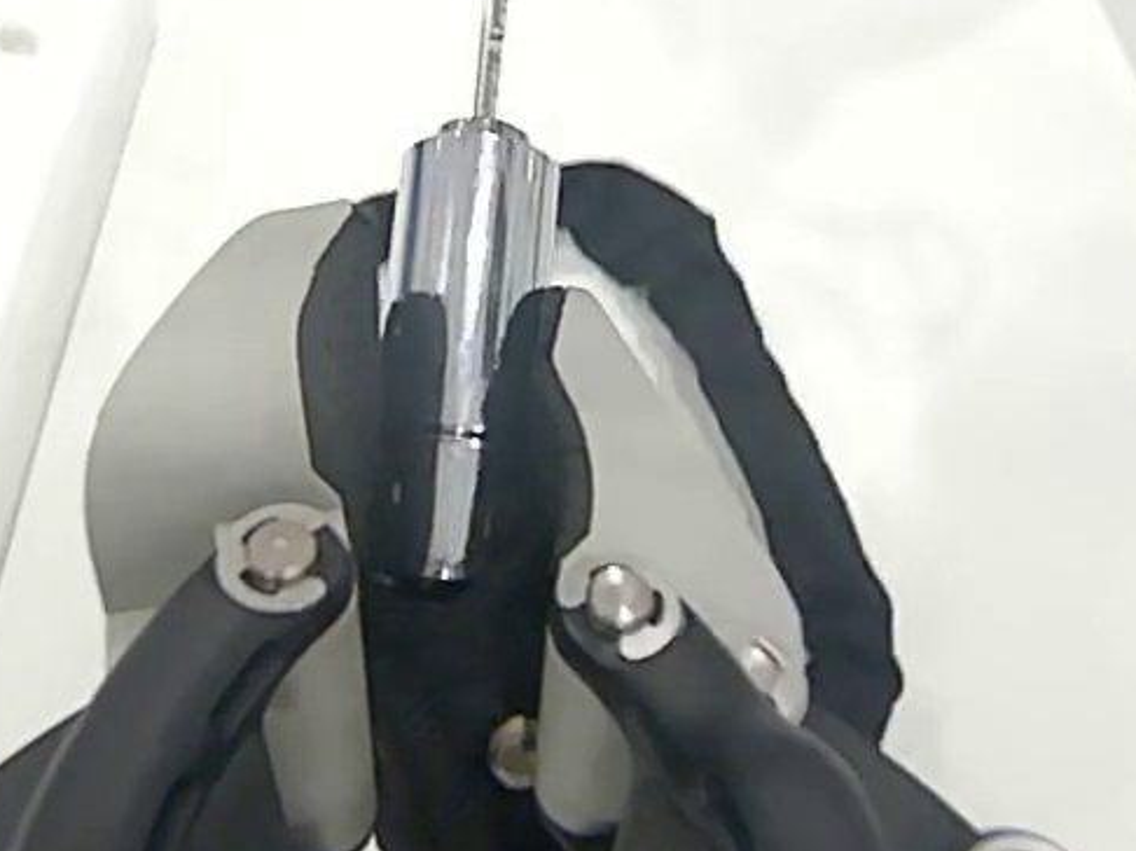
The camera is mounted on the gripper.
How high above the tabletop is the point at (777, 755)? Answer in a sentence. The point at (777, 755) is 19.1 cm above the tabletop.
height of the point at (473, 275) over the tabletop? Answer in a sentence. The point at (473, 275) is 17.3 cm above the tabletop.
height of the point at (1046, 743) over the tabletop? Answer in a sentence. Relative to the tabletop, the height of the point at (1046, 743) is 0.0 cm.
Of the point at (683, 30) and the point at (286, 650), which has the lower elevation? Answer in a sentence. The one that's lower is the point at (683, 30).
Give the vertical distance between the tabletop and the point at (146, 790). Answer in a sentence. Relative to the tabletop, the height of the point at (146, 790) is 18.8 cm.
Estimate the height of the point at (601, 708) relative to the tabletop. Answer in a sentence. Measured up from the tabletop, the point at (601, 708) is at 18.5 cm.
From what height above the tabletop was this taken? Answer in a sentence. The camera is 27.0 cm above the tabletop.
